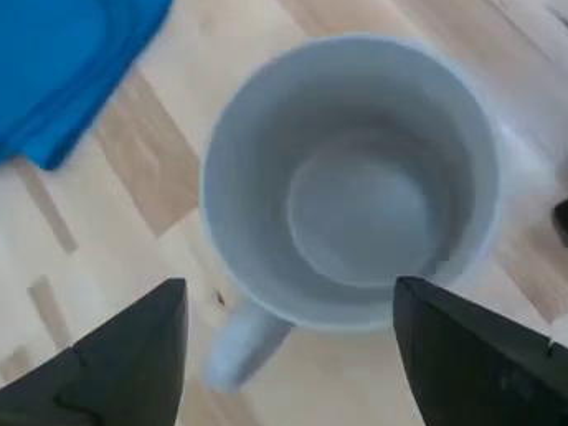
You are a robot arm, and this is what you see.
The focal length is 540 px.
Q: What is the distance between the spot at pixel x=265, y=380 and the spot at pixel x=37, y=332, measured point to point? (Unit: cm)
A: 14.2 cm
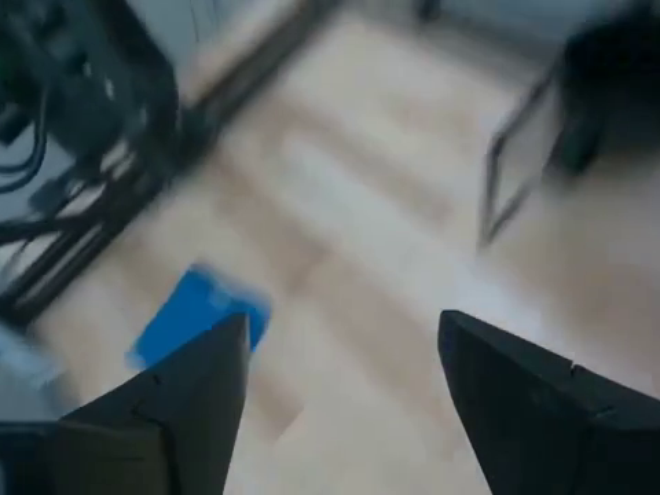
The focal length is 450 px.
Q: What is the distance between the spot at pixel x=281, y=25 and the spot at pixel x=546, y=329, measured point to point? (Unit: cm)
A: 57.0 cm
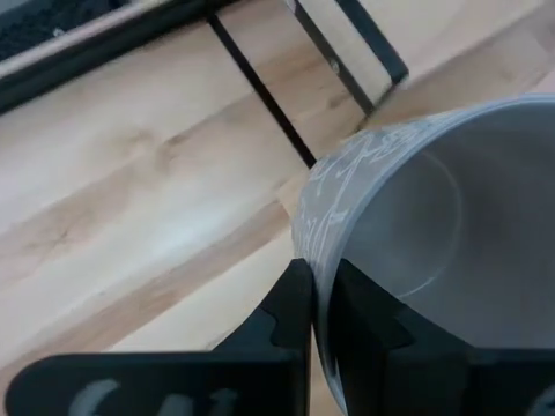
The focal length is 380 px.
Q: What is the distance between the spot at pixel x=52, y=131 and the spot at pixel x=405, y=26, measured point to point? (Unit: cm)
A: 30.6 cm
